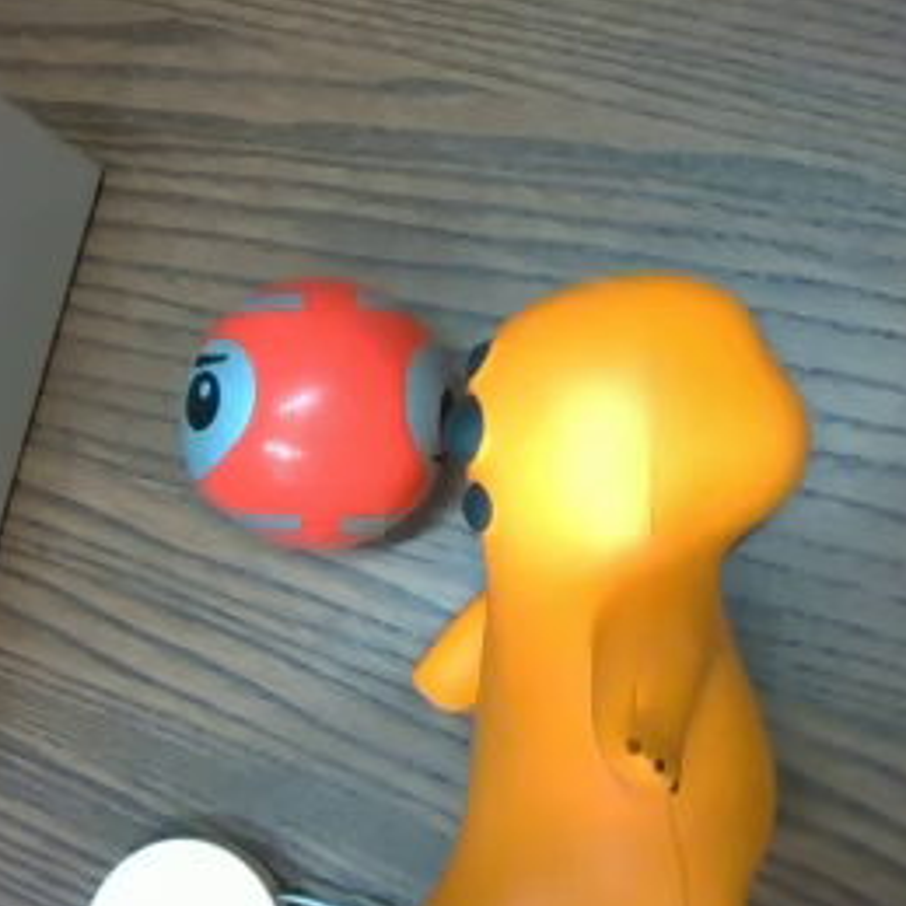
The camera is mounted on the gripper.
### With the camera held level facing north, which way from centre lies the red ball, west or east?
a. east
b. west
b. west

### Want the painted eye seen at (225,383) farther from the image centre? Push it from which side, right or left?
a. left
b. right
b. right

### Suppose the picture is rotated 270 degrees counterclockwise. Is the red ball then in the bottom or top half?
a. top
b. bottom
a. top

